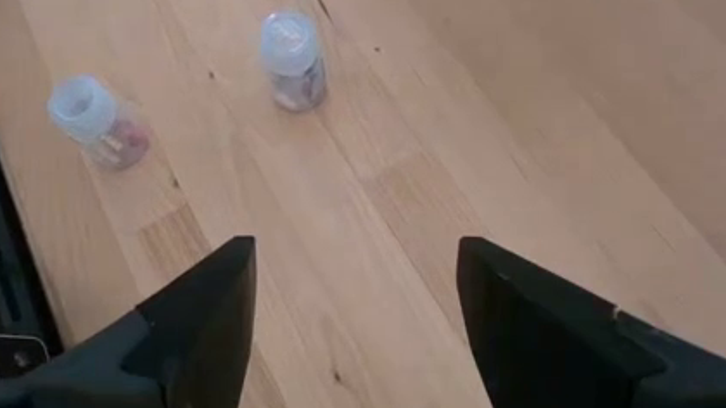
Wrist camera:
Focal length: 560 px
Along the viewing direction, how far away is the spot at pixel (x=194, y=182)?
334 mm.

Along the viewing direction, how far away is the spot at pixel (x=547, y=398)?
82 mm.

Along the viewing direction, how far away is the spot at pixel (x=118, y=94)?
355 mm.

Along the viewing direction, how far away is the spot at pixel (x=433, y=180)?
330 mm.

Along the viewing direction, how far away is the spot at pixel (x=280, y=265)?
318 mm.

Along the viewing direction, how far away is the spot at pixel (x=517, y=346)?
90 mm.

